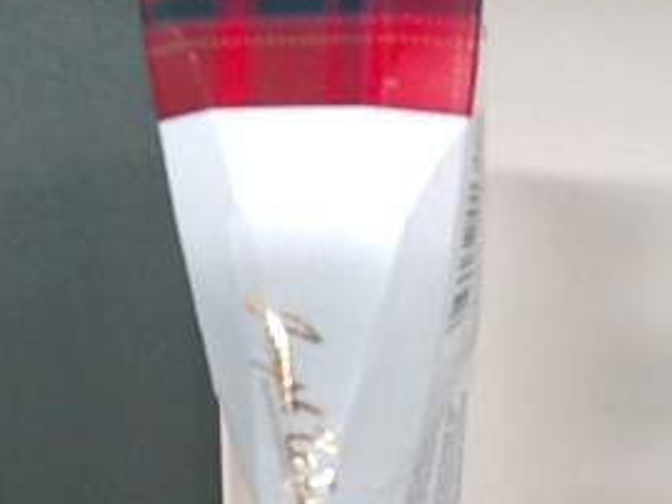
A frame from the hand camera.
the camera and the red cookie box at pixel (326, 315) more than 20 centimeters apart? no
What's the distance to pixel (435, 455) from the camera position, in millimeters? Roughly 143 millimeters from the viewpoint.
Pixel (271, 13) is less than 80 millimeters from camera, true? no
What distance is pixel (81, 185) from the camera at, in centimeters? I'd estimate 35.1 centimeters.
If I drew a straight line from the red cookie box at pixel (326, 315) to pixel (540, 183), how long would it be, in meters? Estimated: 0.224 meters.
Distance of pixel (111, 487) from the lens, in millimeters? 358 millimeters.
